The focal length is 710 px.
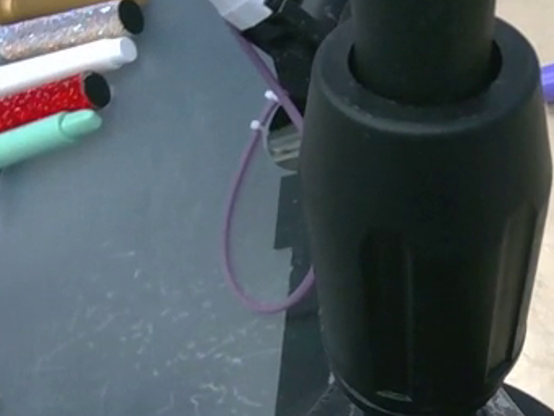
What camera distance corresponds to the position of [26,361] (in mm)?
680

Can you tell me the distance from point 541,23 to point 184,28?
1.274 ft

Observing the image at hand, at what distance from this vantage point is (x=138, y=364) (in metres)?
0.597

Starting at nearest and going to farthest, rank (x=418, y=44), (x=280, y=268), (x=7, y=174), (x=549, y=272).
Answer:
(x=418, y=44), (x=549, y=272), (x=280, y=268), (x=7, y=174)

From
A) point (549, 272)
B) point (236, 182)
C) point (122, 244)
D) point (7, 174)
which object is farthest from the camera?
point (7, 174)

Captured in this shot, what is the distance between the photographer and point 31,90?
81.9 cm

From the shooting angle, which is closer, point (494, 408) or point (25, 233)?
point (494, 408)

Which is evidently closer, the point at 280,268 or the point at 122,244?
the point at 280,268

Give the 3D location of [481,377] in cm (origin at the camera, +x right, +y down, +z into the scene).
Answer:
(2.5, 2.1, 8.3)

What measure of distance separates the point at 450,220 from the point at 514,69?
0.014m

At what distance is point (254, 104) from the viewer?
0.658m

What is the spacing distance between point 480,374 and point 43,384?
2.056 ft

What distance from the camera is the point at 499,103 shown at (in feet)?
0.182

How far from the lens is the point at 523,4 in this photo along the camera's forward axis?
1.774 ft

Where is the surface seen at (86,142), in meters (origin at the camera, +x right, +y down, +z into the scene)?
(-0.186, -0.065, 0.782)

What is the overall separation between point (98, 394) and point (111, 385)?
0.014 m

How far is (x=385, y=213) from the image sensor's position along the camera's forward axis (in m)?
0.060

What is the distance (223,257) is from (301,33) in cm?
21.2

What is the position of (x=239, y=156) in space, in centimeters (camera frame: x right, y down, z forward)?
(-2.9, -4.4, 64.0)

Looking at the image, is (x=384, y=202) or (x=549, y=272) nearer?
(x=384, y=202)

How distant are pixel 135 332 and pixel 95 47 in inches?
12.92

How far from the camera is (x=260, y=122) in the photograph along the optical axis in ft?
2.088

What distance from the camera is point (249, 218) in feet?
1.964
